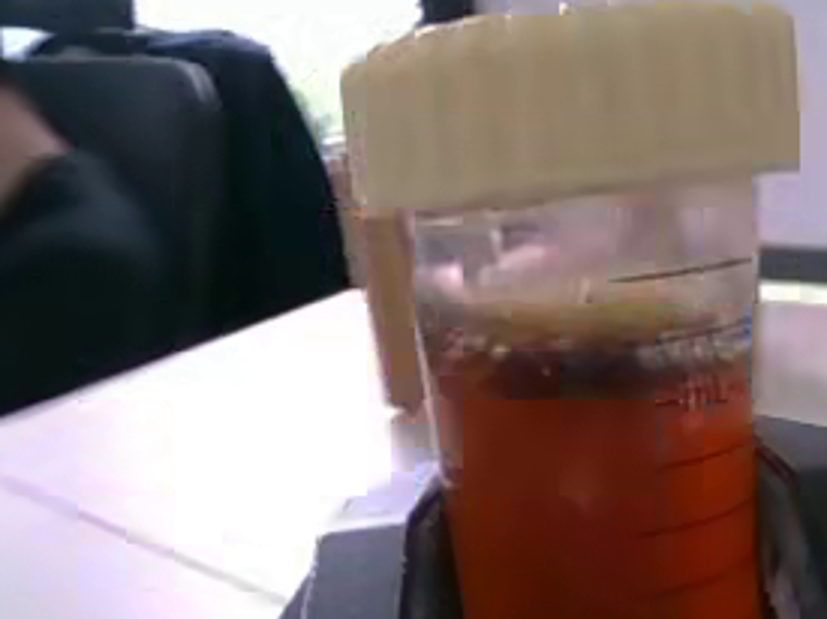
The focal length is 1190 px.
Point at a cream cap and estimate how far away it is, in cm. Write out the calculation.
Location: (675, 88)
Opposite edges: (346, 129), (794, 75)
Apparent size = sqrt((794 - 346)^2 + (129 - 75)^2) = 451 px
Real size ≈ 3.0 cm
Depth = focal length * real size / apparent size = 1190 * 3.0 / 451 = 7.9 cm
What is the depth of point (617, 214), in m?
0.077
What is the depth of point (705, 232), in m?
0.078
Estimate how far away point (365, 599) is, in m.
0.078
